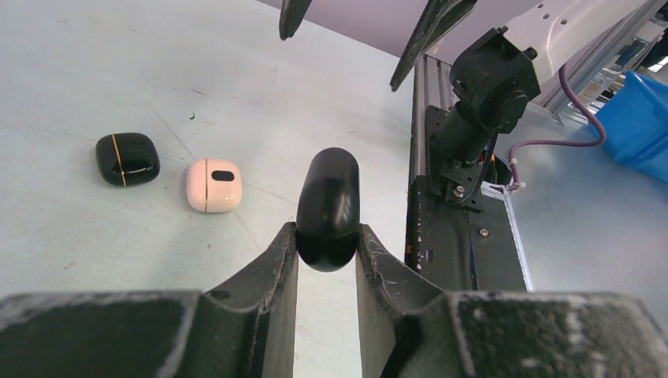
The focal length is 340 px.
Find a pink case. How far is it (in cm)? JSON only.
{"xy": [214, 176], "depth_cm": 28.6}
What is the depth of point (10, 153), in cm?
26.9
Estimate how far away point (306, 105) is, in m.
0.441
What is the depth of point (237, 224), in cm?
29.1
